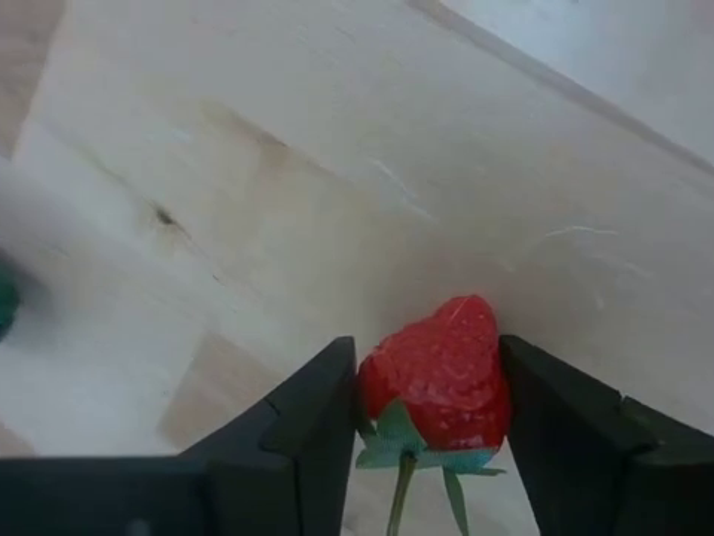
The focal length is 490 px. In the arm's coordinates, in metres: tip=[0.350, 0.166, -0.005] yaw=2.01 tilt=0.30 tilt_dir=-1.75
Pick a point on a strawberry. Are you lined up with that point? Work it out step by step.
Strawberry: pixel (436, 375)
Going straight down, the gripper lands at: (427, 352)
Gap right in the image ≈ 0.005 m
Gap up in the image ≈ 0.003 m
Image right, in the arm's axes = (cos(yaw), sin(yaw)) = (cos(2.01), sin(2.01)) = (-0.425, 0.905)
Image up, in the arm's axes = (-sin(yaw), cos(yaw)) = (-0.905, -0.425)
Move = gap right × image right + gap up × image up = 0.005 × (-0.425, 0.905) + 0.003 × (-0.905, -0.425) = (-0.005, 0.003) m
New position = tip + move = (0.350, 0.166) + (-0.005, 0.003) = (0.345, 0.169) m
Length of the move = √((-0.005)² + 0.003²) = 0.006 m
Lined up (within 0.02 m)? 0.006 < 0.02, so yes
